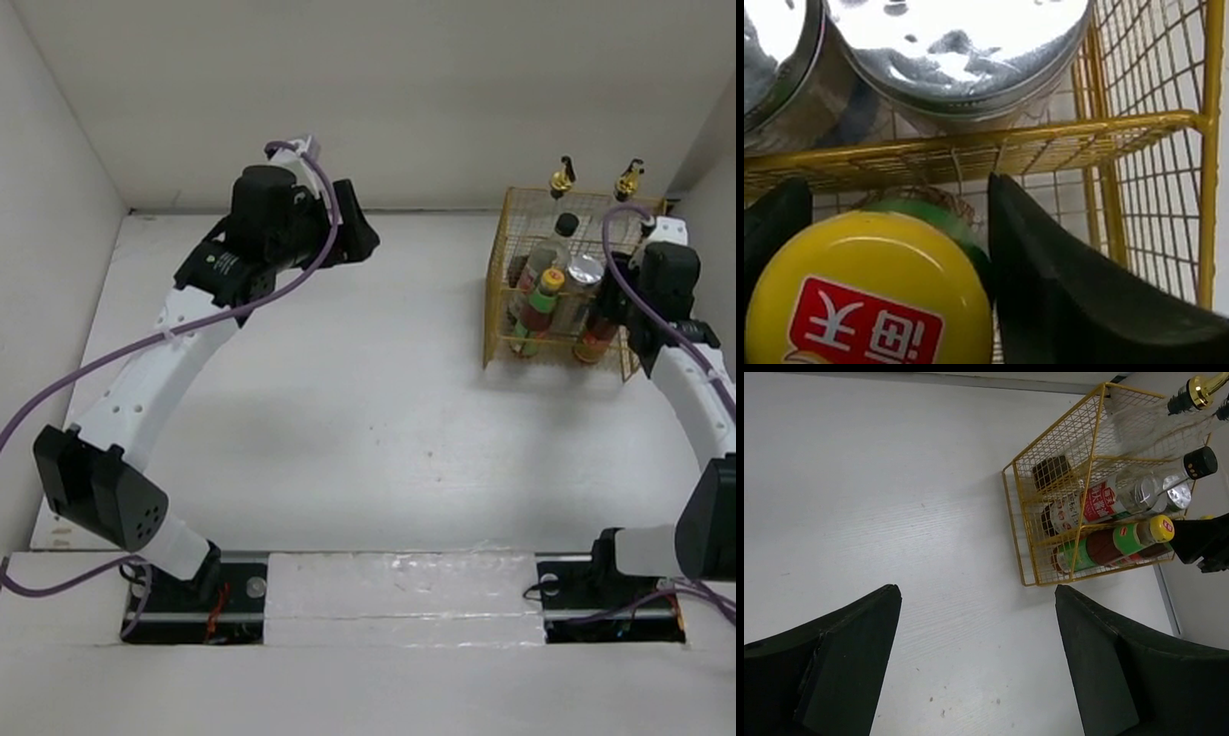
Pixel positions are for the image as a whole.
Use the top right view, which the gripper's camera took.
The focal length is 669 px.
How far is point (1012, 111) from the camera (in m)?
0.154
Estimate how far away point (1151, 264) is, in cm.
29.8
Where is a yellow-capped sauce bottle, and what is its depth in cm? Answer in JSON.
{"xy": [869, 358], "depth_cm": 8.8}
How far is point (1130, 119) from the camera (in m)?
0.161
